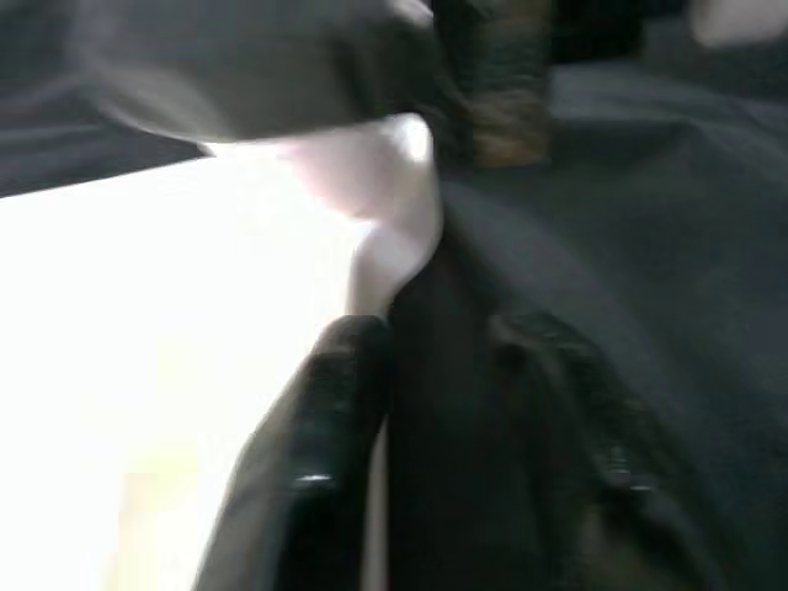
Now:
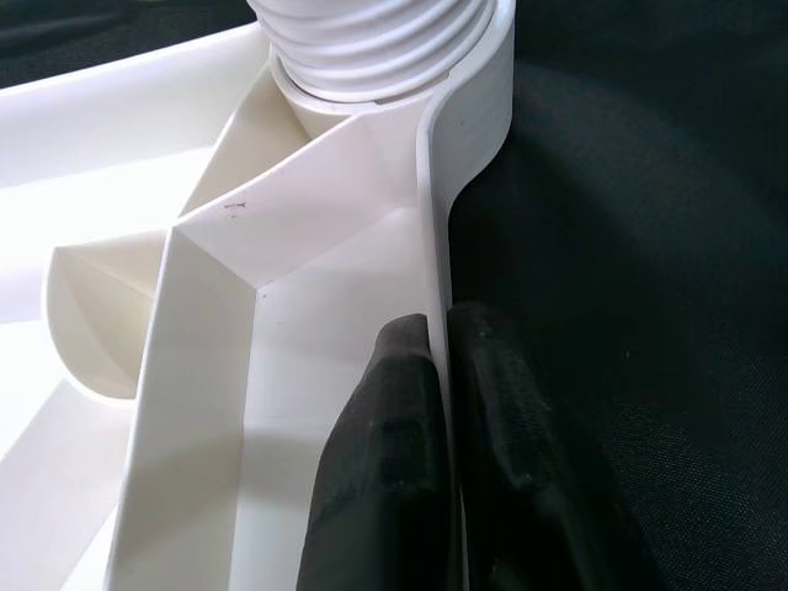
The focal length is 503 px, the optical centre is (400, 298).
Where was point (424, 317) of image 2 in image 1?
on the gripper
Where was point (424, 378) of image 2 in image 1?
on the gripper
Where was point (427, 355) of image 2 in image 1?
on the gripper
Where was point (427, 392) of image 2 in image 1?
on the gripper
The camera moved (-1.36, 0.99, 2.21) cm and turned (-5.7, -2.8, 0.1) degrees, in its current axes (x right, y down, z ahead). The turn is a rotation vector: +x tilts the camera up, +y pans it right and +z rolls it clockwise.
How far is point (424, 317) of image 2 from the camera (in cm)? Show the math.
Same point in image 1: it moves with the camera, so can't triangulate
Depth: about 8.3 cm
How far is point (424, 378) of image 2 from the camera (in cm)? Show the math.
Same point in image 1: it moves with the camera, so can't triangulate
Depth: about 6.8 cm
